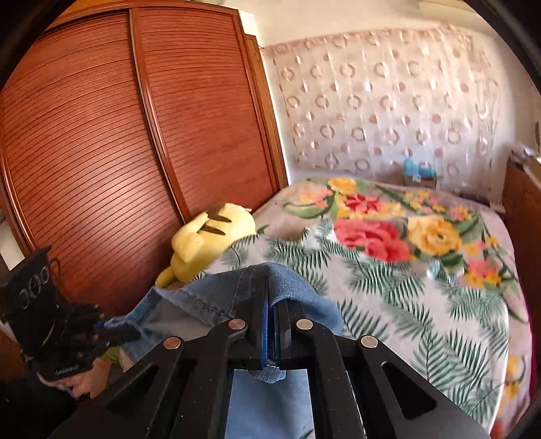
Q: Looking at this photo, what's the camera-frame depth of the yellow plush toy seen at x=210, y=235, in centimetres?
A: 74.7 centimetres from the camera.
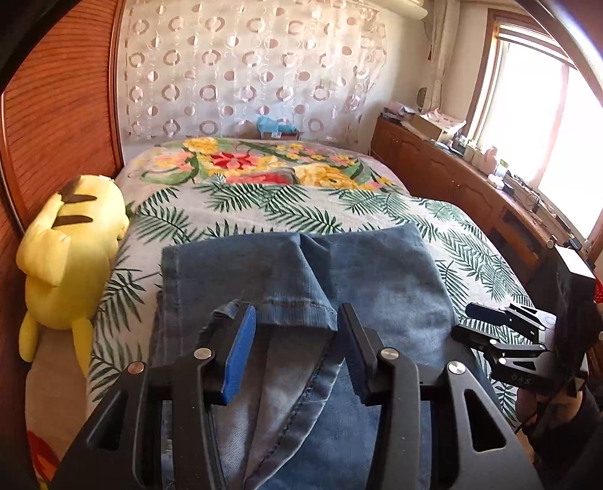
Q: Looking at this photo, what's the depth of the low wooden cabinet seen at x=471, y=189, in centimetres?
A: 110.9 centimetres from the camera.
